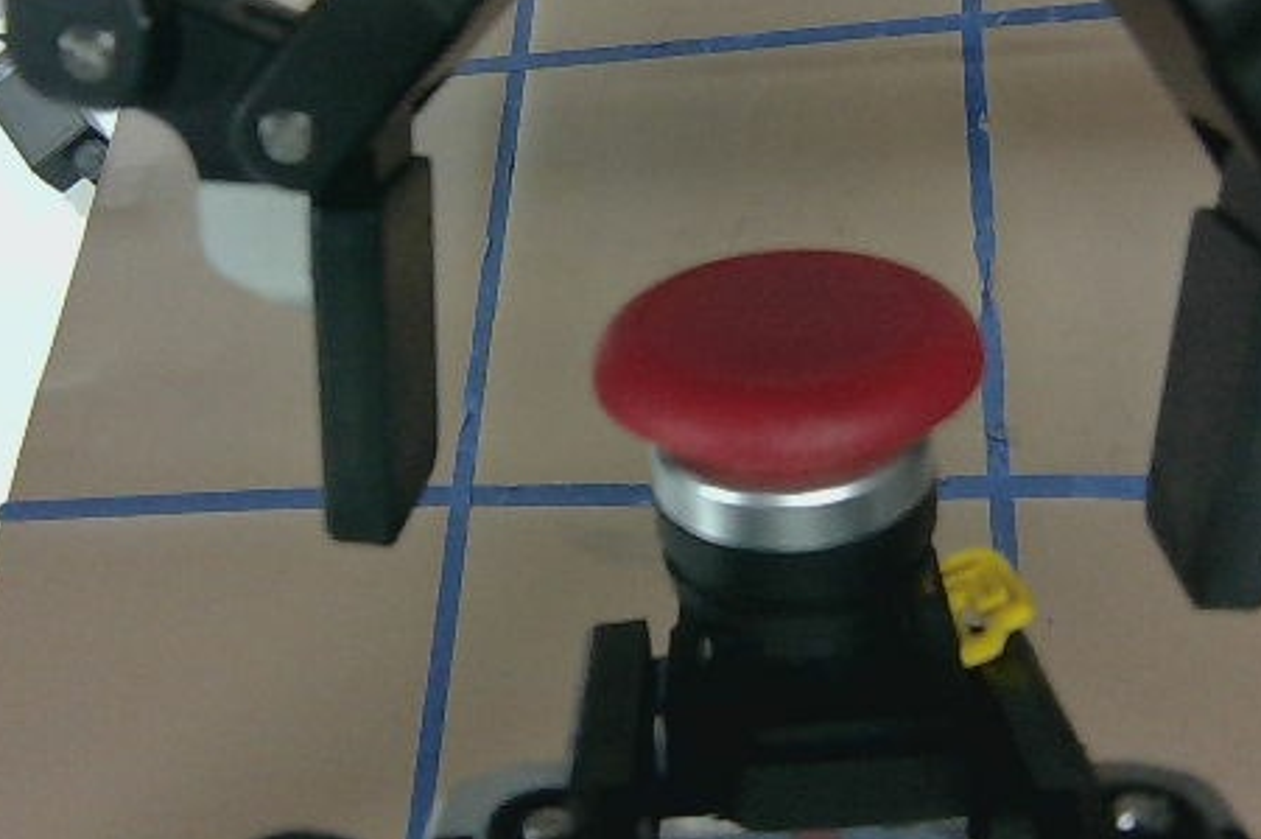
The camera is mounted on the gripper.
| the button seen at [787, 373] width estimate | 39 millimeters |
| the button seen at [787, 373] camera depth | 127 millimeters |
